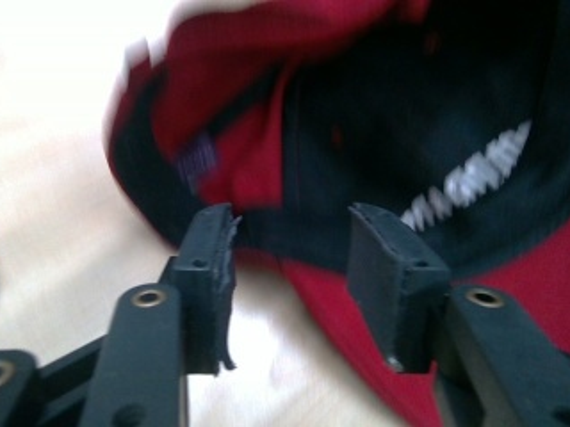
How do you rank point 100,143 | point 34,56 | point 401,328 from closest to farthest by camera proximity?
point 401,328
point 100,143
point 34,56

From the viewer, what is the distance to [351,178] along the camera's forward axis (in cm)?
20.9

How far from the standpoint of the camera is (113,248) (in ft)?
0.59

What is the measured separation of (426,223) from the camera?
203 mm

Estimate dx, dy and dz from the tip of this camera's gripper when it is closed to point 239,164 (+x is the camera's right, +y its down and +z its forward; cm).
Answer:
(-2.3, -3.2, 8.0)

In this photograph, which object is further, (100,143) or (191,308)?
(100,143)

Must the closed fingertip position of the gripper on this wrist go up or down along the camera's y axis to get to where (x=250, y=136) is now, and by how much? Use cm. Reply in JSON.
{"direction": "up", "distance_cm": 4.7}

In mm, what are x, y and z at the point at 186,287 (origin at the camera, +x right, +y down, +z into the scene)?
(-19, 14, 72)

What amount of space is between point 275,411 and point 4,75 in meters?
0.26

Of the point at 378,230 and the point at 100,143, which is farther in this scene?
the point at 100,143

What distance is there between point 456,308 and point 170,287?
0.05 meters

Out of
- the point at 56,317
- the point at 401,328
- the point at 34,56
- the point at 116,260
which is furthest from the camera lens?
the point at 34,56

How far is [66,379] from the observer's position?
61 millimetres

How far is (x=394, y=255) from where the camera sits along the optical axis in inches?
3.16

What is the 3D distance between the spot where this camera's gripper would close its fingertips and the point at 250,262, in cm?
7.7

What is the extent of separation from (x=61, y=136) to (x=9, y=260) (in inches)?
3.27

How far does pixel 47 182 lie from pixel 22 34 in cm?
15.0

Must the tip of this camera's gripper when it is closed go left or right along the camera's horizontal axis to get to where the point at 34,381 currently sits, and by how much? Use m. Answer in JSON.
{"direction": "left", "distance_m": 0.036}

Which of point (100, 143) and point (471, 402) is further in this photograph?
point (100, 143)

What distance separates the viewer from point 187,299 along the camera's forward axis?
7.2 cm

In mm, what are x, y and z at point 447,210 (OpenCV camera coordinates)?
(82, -1, 203)

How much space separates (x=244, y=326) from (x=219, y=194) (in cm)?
6.4

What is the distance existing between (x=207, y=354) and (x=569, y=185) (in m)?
0.20

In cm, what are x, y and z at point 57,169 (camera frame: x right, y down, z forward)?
(-12.4, -2.4, 20.0)

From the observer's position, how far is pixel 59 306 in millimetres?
158

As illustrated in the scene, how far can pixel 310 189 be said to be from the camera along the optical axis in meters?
0.20

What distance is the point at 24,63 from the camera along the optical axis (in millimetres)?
248
